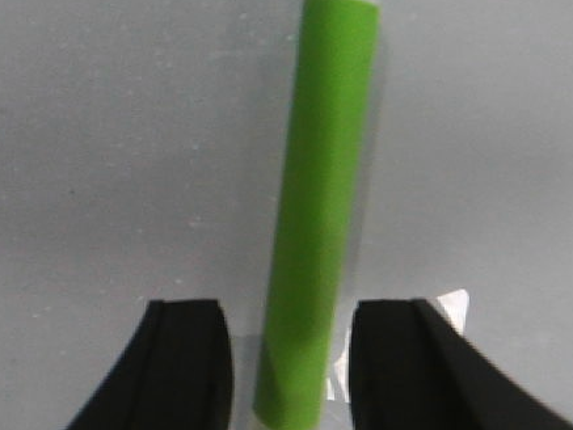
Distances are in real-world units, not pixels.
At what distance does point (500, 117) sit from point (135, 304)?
0.091 metres

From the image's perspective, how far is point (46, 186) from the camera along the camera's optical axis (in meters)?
0.144

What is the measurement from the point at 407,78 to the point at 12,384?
0.115 meters

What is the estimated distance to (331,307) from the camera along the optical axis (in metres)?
0.141

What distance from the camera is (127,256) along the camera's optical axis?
147 millimetres

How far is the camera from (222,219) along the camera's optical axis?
0.476ft

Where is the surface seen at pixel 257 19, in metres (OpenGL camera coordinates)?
(-0.006, 0.042, -0.137)

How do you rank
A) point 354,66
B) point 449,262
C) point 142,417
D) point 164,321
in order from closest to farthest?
point 142,417
point 164,321
point 354,66
point 449,262

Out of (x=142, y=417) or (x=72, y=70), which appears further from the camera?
(x=72, y=70)

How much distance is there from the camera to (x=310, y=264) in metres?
0.135

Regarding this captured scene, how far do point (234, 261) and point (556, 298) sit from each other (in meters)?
0.072

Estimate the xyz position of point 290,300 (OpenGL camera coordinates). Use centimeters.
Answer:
(0.1, -1.8, -13.8)

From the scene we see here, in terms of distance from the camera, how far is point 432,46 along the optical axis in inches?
5.40

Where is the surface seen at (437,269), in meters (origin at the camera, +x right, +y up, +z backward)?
(0.034, -0.012, -0.146)

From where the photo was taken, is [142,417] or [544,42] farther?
[544,42]

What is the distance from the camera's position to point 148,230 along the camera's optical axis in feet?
0.479

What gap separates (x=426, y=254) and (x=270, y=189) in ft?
0.124

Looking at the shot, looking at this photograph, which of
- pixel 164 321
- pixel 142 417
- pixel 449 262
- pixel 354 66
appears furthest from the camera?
pixel 449 262

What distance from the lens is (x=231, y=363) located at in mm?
112

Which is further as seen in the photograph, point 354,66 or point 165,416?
point 354,66

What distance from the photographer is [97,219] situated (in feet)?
0.478

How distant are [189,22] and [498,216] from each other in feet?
0.262

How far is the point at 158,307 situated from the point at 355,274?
5.4 cm
